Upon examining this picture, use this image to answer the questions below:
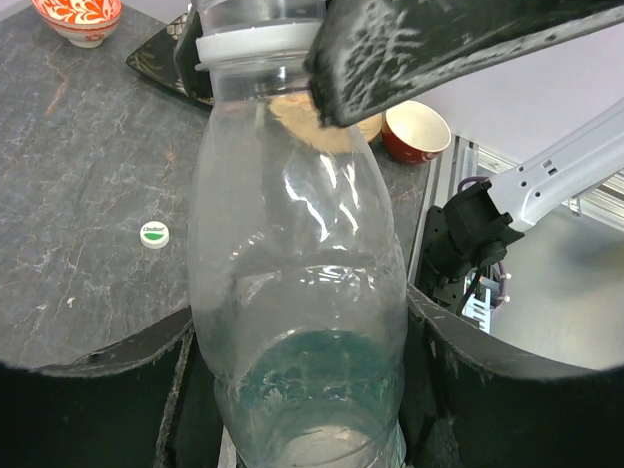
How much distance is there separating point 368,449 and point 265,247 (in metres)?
0.055

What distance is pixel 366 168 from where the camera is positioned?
9.0 centimetres

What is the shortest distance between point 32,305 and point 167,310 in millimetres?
130

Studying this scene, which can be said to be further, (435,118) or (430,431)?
(435,118)

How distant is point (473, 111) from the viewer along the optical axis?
70.6 cm

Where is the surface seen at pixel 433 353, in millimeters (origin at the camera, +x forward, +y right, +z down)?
(88, 28, 27)

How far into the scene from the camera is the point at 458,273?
52.3cm

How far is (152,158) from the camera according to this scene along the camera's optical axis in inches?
20.97

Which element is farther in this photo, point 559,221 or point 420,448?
point 559,221

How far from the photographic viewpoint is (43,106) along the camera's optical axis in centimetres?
53.0

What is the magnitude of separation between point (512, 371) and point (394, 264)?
36mm

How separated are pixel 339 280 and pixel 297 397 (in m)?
0.027

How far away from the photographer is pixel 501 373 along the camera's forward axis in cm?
6.1

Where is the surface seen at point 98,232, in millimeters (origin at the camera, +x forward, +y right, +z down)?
(457, -249, -2)

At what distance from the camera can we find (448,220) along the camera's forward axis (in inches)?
18.88

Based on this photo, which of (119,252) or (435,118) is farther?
(435,118)

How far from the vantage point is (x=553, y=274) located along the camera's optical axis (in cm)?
62.6
